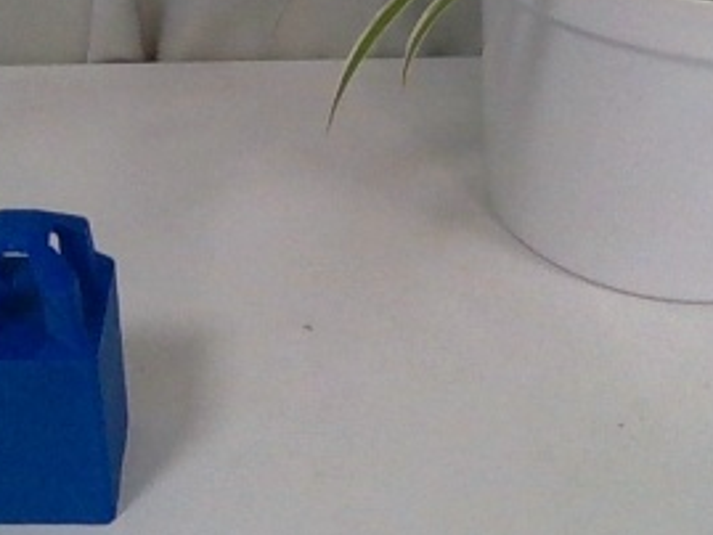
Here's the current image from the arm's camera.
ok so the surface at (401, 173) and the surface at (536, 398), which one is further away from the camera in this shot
The surface at (401, 173).
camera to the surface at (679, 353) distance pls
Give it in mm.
409 mm.
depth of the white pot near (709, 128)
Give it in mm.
369 mm.
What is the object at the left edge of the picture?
It is a small blue box with a handle on top.
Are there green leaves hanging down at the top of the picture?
Yes, there are.
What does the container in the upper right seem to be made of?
It seems to be made of smooth plastic or glazed ceramic.
